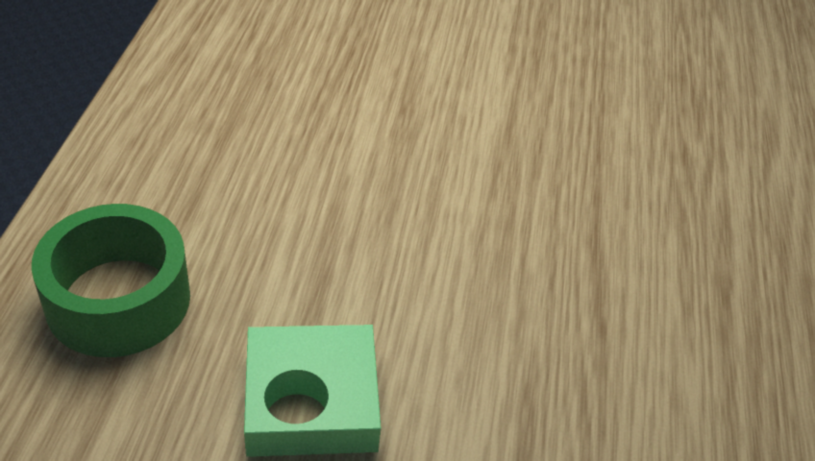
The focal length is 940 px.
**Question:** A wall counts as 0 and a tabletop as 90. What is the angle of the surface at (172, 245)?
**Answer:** 90°.

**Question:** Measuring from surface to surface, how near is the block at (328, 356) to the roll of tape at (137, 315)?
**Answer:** 0.06 metres.

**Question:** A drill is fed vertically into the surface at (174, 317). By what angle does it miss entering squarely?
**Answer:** 90°.

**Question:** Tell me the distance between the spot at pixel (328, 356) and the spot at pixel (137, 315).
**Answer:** 0.13 metres.

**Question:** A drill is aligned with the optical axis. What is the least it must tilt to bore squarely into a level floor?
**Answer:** 44°.

